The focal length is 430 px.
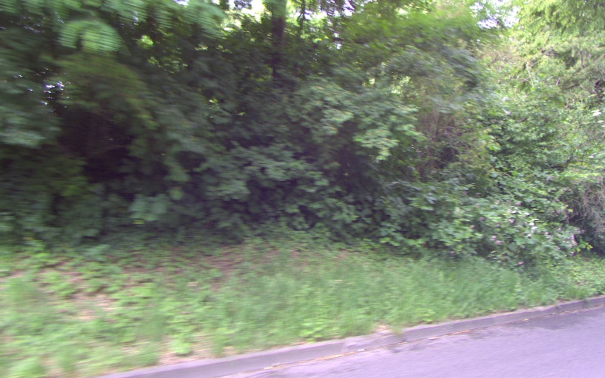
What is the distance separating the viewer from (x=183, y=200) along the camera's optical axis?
6.91 metres

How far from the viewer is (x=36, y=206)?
537cm

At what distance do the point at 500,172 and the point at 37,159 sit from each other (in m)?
10.7

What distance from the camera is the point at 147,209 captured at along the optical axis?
607 cm

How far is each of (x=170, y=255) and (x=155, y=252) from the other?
220 millimetres

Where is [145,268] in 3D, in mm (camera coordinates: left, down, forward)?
(2098, 1016, 5525)

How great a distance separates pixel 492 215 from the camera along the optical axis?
342 inches

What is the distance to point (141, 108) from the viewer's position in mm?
4882

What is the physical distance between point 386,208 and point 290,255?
7.93 ft

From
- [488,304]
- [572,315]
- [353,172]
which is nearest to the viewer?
[488,304]

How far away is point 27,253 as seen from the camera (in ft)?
16.6

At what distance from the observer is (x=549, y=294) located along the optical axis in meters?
8.07

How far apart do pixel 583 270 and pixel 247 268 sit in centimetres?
827

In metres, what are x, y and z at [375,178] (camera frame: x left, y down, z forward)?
(-1.44, -0.20, 8.72)

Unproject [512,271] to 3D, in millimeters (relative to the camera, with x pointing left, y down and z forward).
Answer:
(-4071, 1562, 8544)

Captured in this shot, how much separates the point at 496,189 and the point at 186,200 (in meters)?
8.83

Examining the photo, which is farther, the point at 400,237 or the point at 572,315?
the point at 400,237

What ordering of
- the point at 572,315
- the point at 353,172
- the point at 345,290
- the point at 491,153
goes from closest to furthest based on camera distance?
the point at 345,290
the point at 572,315
the point at 353,172
the point at 491,153

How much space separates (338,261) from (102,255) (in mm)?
3574

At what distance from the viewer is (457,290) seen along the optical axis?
271 inches

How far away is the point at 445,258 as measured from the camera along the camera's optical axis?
836 centimetres

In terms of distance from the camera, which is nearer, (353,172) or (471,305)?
(471,305)

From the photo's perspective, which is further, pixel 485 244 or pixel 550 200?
pixel 550 200
